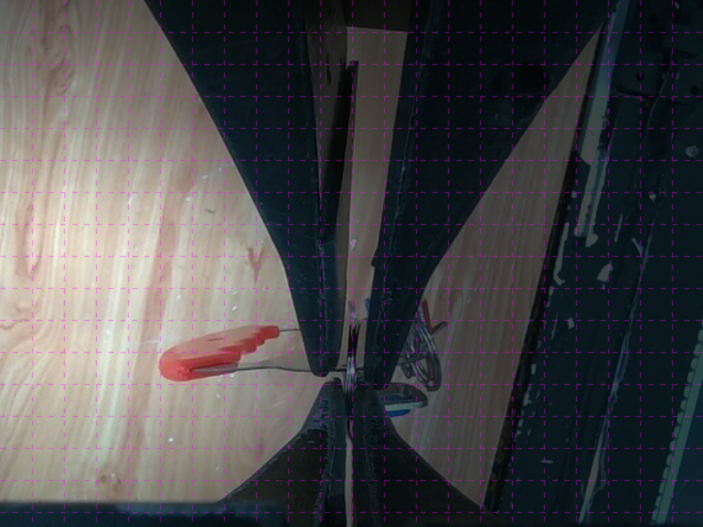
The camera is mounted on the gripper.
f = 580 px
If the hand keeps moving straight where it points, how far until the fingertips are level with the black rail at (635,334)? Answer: 18.3 cm
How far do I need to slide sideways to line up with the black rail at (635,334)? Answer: 20.7 cm to the right
